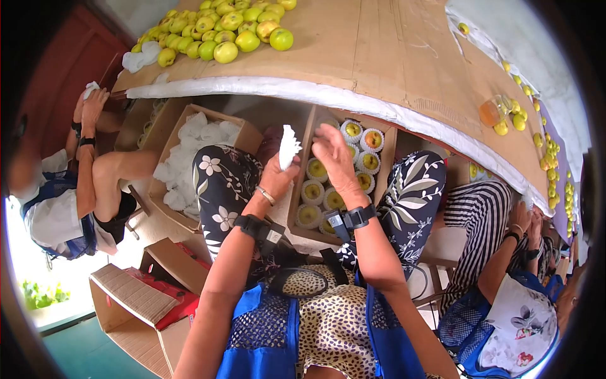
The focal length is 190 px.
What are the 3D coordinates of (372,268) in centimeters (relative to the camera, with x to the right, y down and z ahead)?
(13.0, 13.2, 31.9)

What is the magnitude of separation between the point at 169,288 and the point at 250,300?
47.8 centimetres

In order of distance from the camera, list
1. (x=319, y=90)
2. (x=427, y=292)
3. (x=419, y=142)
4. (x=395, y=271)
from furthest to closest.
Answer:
1. (x=419, y=142)
2. (x=427, y=292)
3. (x=319, y=90)
4. (x=395, y=271)

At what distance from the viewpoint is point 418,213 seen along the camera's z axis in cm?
30.8

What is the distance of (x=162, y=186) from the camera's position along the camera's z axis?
582mm

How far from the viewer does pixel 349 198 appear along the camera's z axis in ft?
1.10

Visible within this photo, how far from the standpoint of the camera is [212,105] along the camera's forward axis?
81.7 centimetres

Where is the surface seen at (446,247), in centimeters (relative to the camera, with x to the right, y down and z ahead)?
(68.7, 24.4, 70.5)

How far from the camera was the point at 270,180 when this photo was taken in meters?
0.36

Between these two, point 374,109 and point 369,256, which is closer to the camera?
point 369,256

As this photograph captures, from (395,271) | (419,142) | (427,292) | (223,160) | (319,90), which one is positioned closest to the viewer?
(395,271)

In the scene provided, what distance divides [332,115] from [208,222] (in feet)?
1.71

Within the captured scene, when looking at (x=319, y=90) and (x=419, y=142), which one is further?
(x=419, y=142)

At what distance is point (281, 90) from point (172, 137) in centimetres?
47.3

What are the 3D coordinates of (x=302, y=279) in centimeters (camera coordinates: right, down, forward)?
(0.3, 15.1, 33.0)

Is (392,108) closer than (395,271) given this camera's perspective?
No

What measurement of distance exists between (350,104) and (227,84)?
0.971 feet

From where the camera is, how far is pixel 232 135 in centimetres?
65.7

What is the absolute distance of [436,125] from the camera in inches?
13.79

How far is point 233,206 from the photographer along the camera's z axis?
354mm

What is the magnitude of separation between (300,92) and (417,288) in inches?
36.02

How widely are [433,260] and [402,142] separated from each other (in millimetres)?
571

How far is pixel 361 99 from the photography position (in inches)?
14.48
